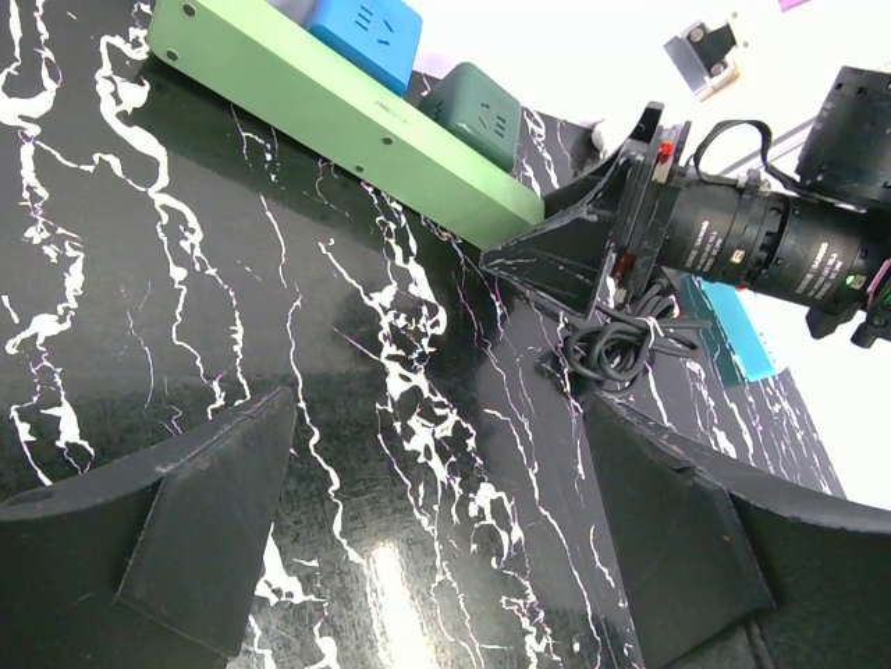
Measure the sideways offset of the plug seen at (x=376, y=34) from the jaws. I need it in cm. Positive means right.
-3.9

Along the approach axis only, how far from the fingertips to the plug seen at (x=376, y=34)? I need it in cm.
24.2

